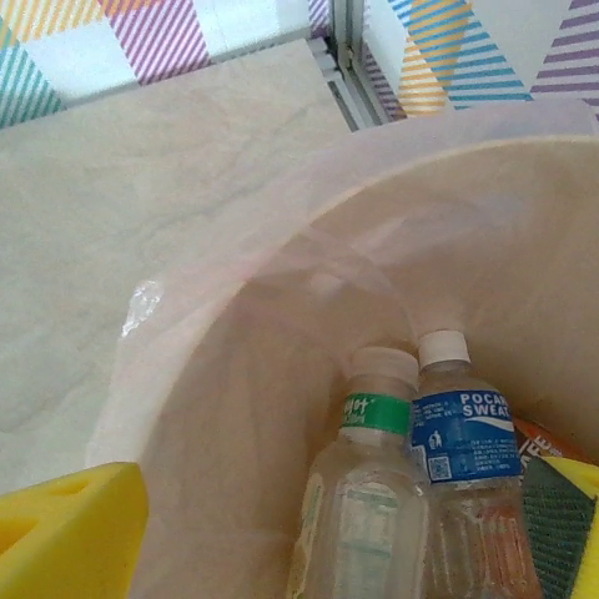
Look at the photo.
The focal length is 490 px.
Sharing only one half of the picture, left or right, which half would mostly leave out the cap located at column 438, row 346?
left
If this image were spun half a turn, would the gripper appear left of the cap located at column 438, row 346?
no
